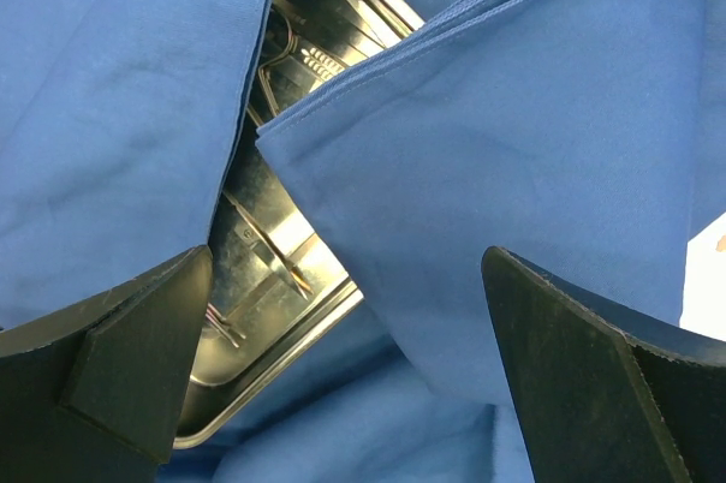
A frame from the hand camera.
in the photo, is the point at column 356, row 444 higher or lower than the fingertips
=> lower
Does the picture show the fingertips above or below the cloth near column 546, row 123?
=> below
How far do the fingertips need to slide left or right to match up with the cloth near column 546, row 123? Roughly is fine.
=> right: 73 millimeters
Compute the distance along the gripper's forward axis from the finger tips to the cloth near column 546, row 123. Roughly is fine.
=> 51 millimeters
